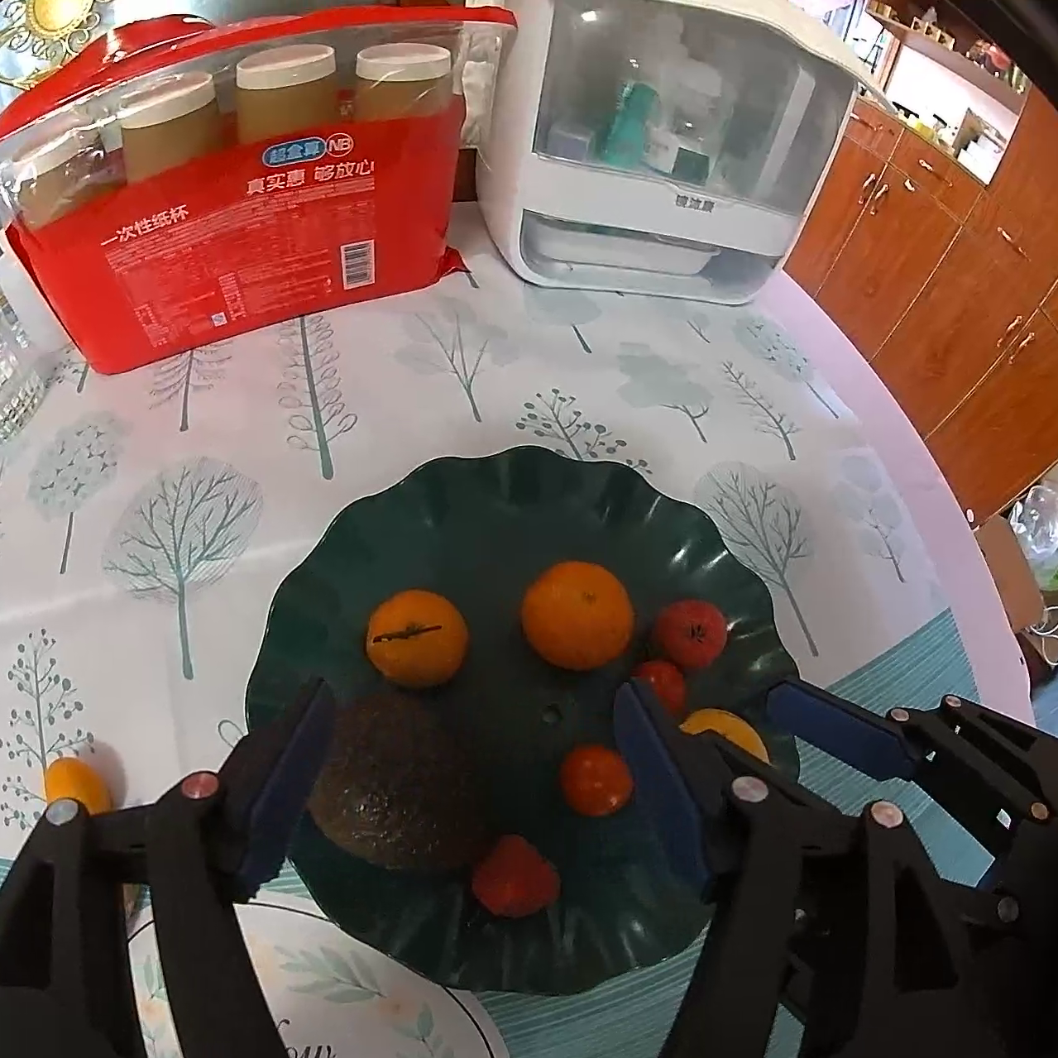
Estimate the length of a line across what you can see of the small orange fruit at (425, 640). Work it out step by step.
True size: about 3.9 cm
Endpoints: (367, 632), (467, 646)
Apparent size = sqrt((467 - 367)^2 + (646 - 632)^2) = 101 px
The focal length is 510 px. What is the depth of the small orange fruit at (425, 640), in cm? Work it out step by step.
Distance from the camera = focal length * true size / apparent size = 510 * 3.9 / 101 = 19.7 cm
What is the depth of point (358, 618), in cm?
21.5
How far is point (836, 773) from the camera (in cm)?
20.5
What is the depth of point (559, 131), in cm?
23.2
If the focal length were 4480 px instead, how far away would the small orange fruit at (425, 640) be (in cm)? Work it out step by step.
Distance from the camera = focal length * true size / apparent size = 4480 * 3.9 / 101 = 173.0 cm
